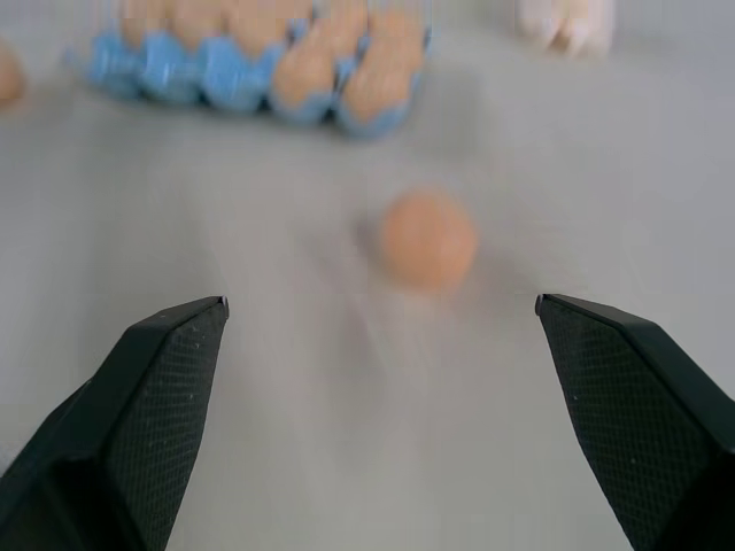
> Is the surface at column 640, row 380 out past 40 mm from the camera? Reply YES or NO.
YES
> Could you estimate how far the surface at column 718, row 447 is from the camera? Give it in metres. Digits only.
0.055
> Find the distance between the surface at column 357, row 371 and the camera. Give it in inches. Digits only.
7.2
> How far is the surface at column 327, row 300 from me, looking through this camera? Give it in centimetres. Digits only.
20.9
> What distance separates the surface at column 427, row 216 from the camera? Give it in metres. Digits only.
0.204
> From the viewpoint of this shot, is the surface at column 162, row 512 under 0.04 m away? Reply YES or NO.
NO
